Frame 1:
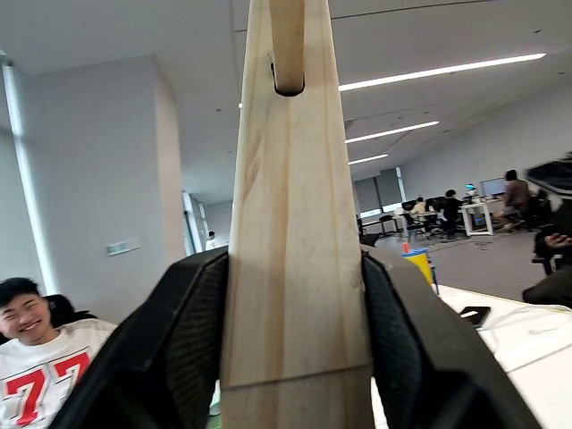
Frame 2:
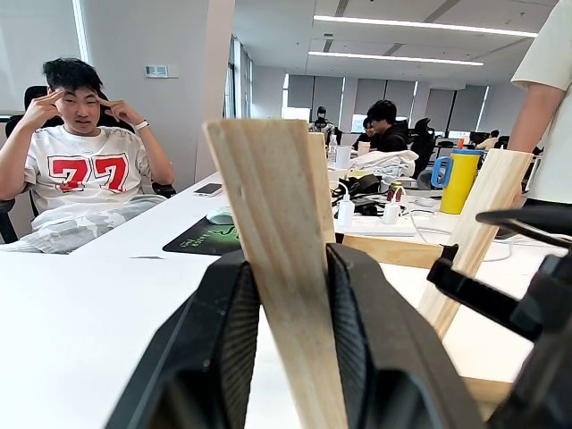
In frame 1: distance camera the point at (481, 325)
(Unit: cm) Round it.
roughly 76 cm
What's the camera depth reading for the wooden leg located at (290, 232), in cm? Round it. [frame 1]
roughly 8 cm
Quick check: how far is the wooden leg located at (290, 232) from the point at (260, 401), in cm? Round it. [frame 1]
roughly 5 cm
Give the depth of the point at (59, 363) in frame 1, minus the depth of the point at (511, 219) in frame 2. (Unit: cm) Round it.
97 cm
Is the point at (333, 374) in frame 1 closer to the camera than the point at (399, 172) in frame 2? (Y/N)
Y
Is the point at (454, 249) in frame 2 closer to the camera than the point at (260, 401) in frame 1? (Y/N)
N
